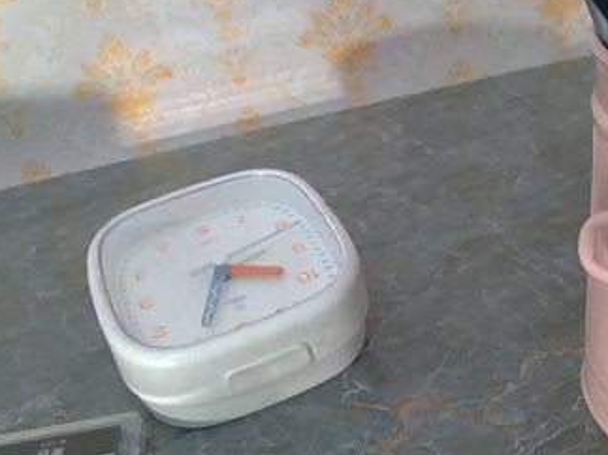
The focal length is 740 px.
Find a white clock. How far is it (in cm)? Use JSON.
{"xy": [224, 282], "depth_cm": 26.1}
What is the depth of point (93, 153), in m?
0.471
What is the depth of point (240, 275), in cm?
26.3
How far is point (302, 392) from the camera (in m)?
0.259
